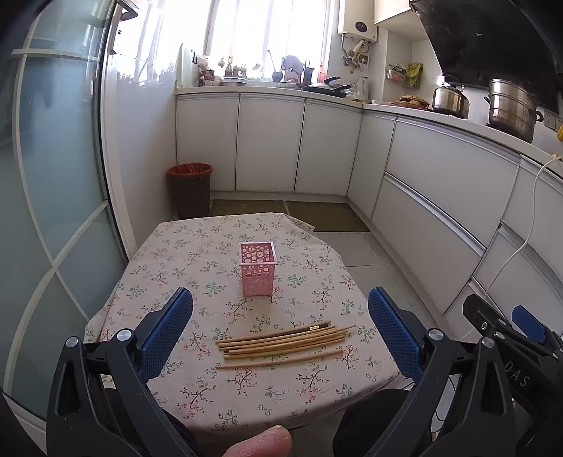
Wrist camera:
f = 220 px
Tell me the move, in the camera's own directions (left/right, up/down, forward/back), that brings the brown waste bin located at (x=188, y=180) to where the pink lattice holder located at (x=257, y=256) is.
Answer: Right 17.1 inches, down 12.7 inches, back 21.9 inches
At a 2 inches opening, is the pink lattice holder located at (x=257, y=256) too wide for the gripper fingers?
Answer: Yep
